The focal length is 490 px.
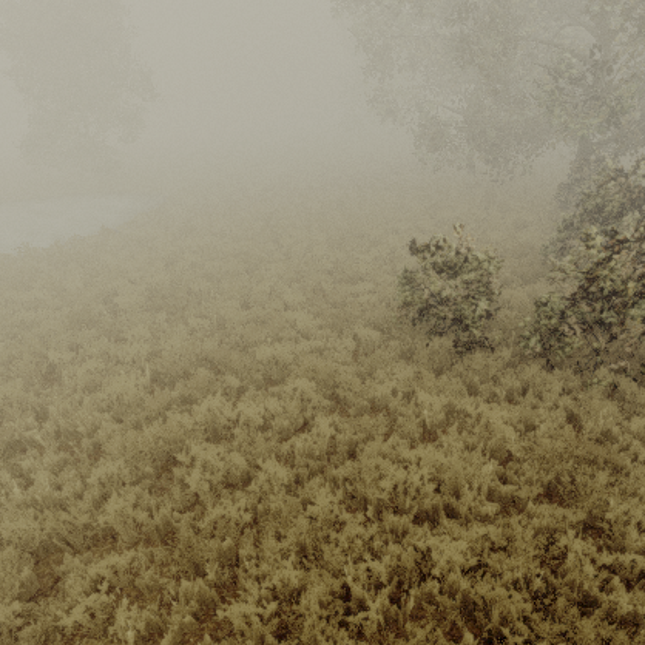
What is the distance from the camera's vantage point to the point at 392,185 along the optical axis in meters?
26.6

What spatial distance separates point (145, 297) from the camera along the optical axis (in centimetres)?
1346

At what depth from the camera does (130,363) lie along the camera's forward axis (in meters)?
10.1

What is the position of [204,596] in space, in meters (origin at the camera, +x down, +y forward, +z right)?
(2.92, 5.25, -1.24)

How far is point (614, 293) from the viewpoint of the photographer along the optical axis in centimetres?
776

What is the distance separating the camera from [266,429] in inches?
318

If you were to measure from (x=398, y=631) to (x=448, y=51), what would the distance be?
68.5 feet

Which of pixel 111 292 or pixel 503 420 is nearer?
pixel 503 420

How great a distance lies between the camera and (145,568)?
19.3ft

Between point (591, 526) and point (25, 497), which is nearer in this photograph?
point (591, 526)

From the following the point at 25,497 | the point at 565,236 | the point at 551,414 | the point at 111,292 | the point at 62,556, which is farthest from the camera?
the point at 111,292

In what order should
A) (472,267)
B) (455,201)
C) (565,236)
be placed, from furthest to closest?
1. (455,201)
2. (565,236)
3. (472,267)

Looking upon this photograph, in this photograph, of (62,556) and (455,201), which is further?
(455,201)

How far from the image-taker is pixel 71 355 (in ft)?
34.2

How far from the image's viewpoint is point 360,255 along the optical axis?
1576cm

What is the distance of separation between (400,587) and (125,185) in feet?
109

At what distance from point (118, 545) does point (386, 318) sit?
6.87 m

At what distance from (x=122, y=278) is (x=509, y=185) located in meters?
18.6

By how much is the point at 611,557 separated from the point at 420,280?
228 inches

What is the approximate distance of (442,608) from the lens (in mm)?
4825

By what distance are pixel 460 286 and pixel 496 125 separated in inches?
685
